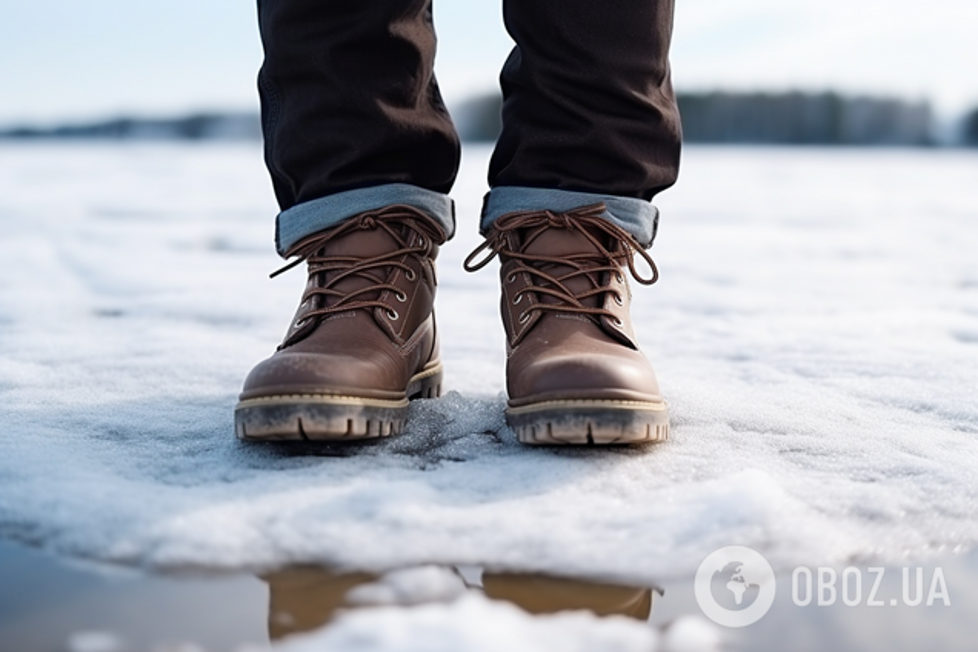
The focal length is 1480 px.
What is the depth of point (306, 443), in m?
1.061
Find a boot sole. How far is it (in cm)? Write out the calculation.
Location: (331, 414)
Endpoints: (234, 428), (440, 394)
Apparent size = √((440 − 234)² + (428 − 394)²) = 209 px
Physical size ≈ 14.5 cm
Depth = focal length × physical size ÷ apparent size = 1480 × 14.5 ÷ 209 = 102.7 cm
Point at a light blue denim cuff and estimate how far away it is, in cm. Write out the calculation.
Location: (571, 200)
Endpoints: (485, 199), (657, 217)
Apparent size = √((657 − 485)² + (217 − 199)²) = 173 px
Physical size ≈ 13.2 cm
Depth = focal length × physical size ÷ apparent size = 1480 × 13.2 ÷ 173 = 112.9 cm
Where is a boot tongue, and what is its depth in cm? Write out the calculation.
Location: (359, 251)
Endpoints: (320, 299), (399, 225)
Apparent size = √((399 − 320)² + (299 − 225)²) = 108 px
Physical size ≈ 8.2 cm
Depth = focal length × physical size ÷ apparent size = 1480 × 8.2 ÷ 108 = 112.4 cm
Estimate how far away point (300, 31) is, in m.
1.098
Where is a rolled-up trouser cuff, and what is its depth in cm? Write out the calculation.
Location: (355, 206)
Endpoints: (276, 223), (448, 197)
Apparent size = √((448 − 276)² + (223 − 197)²) = 174 px
Physical size ≈ 13.3 cm
Depth = focal length × physical size ÷ apparent size = 1480 × 13.3 ÷ 174 = 113.1 cm
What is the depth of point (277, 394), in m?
1.026
